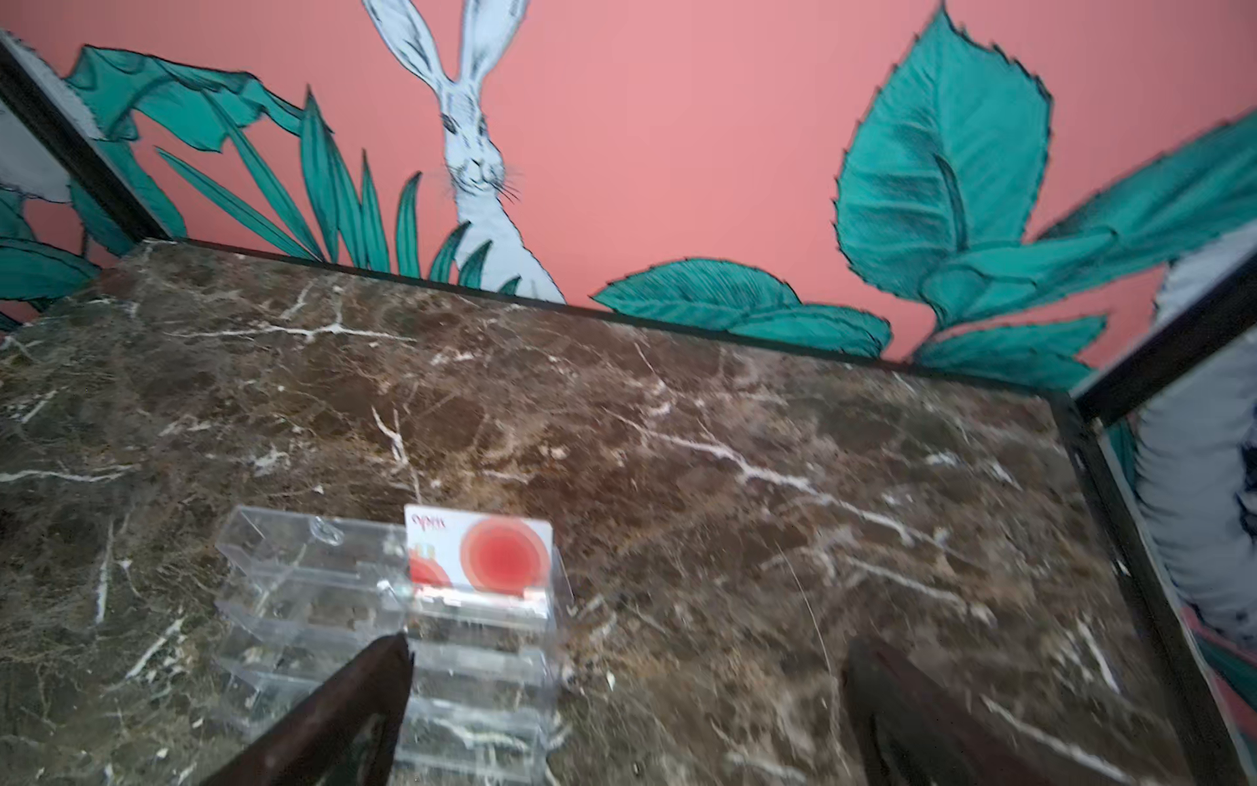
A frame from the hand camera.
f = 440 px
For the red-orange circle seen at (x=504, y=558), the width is 2.0in.
